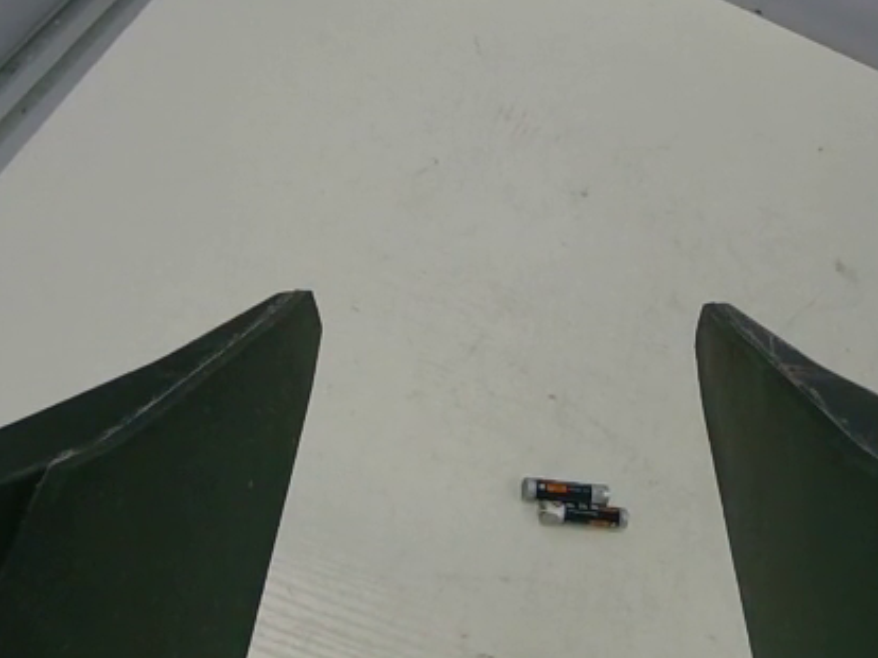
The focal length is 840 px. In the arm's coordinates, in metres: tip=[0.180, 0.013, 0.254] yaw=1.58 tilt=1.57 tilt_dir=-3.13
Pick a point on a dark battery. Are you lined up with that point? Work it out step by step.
Dark battery: pixel (539, 489)
Where the gripper would land if lowered straight down: (306, 632)
Error right in the picture ≈ 0.095 m
Error up in the picture ≈ 0.069 m
Picture right, in the arm's axes = (cos(yaw), sin(yaw)) = (cos(1.58), sin(1.58)) = (-0.009, 1.000)
Picture up, in the arm's axes = (-sin(yaw), cos(yaw)) = (-1.000, -0.009)
Move = error right × picture right + error up × picture up = 0.095 × (-0.009, 1.000) + 0.069 × (-1.000, -0.009) = (-0.070, 0.094) m
Target = tip + move = (0.180, 0.013) + (-0.070, 0.094) = (0.110, 0.107) m
Distance to move = √((-0.070)² + 0.094²) = 0.117 m
Lined up (within 0.02 m)? 0.117 ≥ 0.02, so no
